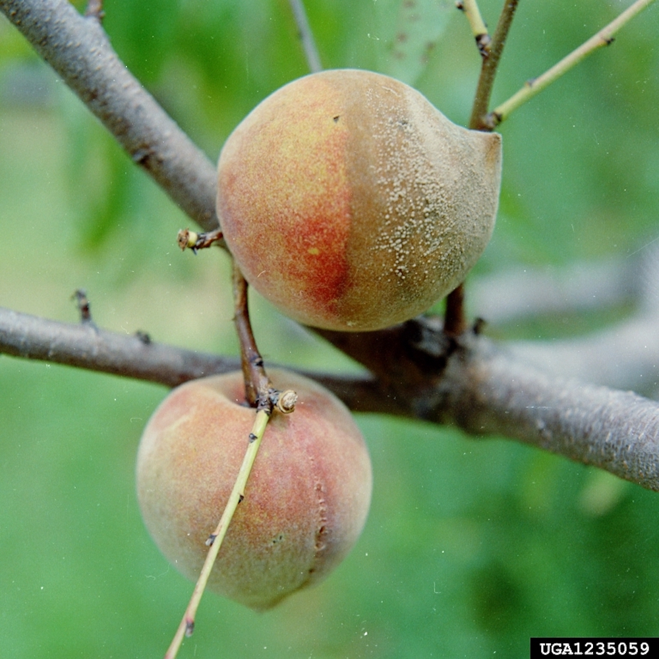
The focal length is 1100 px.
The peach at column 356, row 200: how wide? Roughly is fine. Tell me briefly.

Something like 6 cm.

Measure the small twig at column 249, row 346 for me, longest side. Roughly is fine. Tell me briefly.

I make the small twig at column 249, row 346 about 4 cm.

